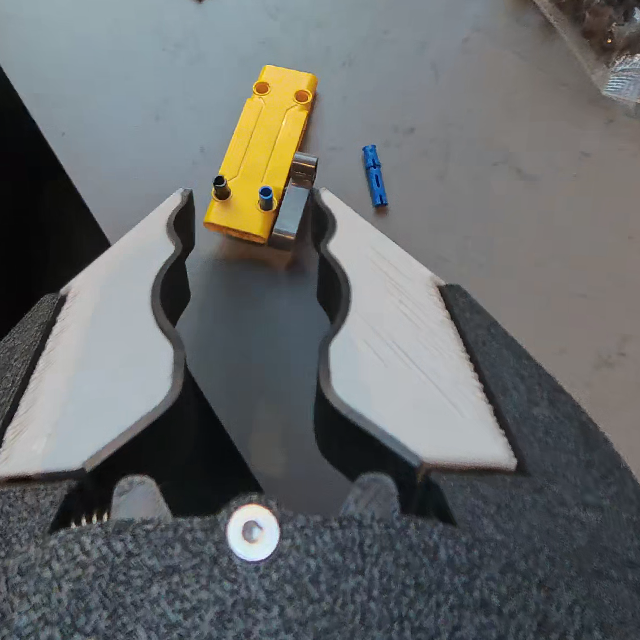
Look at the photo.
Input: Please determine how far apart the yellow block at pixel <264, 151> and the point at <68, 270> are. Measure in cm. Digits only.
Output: 21.7
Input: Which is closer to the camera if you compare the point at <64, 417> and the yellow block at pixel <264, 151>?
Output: point at <64, 417>
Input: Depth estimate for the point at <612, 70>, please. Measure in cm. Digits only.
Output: 17.7
